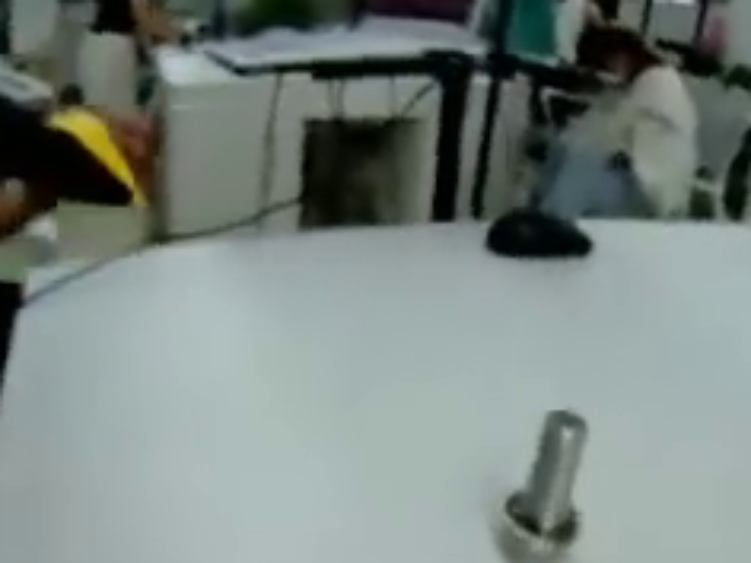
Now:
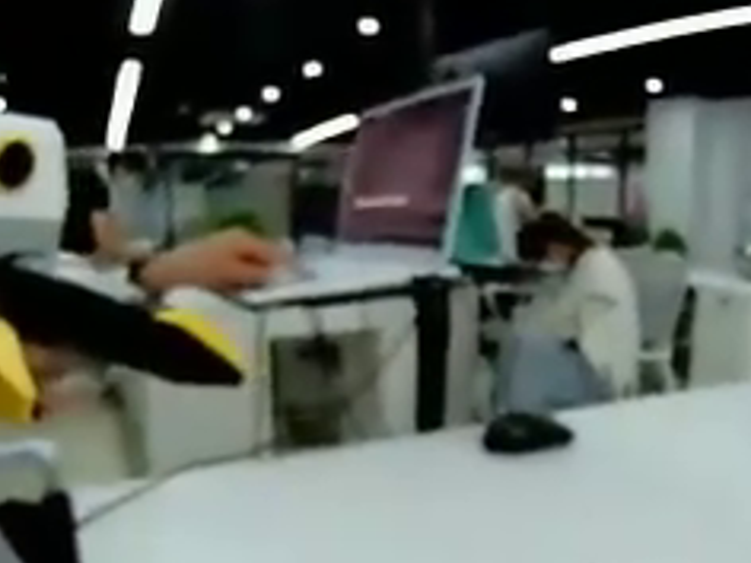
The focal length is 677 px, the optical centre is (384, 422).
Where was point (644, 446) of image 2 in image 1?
[661, 277]
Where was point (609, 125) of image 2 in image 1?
out of view
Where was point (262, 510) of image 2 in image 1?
[219, 292]
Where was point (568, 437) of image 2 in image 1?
[582, 249]
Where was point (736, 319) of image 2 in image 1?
out of view
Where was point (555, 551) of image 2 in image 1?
[535, 375]
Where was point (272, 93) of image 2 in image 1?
out of view
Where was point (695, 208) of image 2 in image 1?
out of view
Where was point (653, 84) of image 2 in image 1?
out of view
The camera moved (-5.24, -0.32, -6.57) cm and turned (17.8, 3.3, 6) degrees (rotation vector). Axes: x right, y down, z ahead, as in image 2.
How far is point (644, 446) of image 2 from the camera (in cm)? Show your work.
In image 1: (661, 277)
Lens distortion: too large to triangulate
Depth ≈ 72.8 cm
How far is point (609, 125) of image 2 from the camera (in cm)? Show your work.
In image 1: out of view, so can't triangulate
Depth ≈ 458.8 cm
